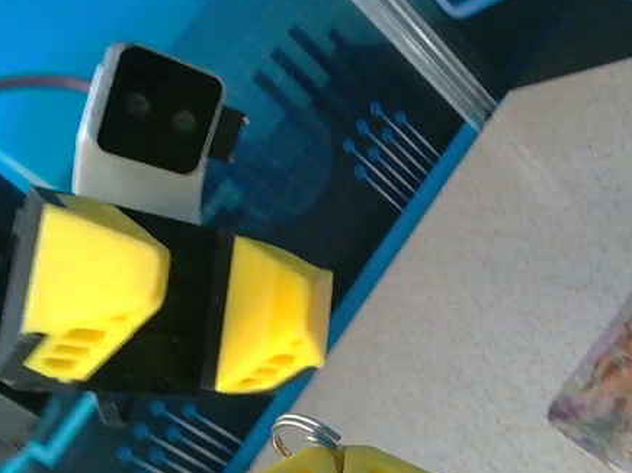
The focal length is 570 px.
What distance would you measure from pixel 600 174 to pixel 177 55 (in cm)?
54.2

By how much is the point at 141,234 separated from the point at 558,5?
2.244 ft

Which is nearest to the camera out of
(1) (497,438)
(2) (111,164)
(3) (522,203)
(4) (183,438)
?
(2) (111,164)

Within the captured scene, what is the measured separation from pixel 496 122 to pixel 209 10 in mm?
433

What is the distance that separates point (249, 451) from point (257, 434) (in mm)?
27

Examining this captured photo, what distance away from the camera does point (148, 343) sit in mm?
211

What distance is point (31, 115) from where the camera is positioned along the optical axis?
70.7 cm

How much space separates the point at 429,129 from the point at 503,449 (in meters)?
0.584

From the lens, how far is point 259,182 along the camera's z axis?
2.687 ft

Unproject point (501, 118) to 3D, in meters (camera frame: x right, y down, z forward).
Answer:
(0.271, -0.172, 0.829)

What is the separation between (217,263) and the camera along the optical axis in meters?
0.226

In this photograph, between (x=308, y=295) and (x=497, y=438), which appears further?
(x=497, y=438)

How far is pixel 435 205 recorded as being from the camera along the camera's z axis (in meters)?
0.815

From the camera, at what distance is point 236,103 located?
80.2 centimetres

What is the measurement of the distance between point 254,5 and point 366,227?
35.6 cm

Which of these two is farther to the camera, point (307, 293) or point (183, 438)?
point (183, 438)

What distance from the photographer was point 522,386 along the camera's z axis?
0.475 m

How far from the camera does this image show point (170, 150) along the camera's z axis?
0.222 meters

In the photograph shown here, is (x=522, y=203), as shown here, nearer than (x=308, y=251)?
Yes

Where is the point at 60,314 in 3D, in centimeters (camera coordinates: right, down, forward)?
(-6.4, 2.0, 14.3)

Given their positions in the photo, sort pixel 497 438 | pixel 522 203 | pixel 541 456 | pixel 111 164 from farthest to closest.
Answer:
pixel 522 203 > pixel 497 438 > pixel 541 456 > pixel 111 164

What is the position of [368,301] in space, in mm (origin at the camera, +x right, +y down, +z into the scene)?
(73, 90, 786)

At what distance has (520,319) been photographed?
53.0cm
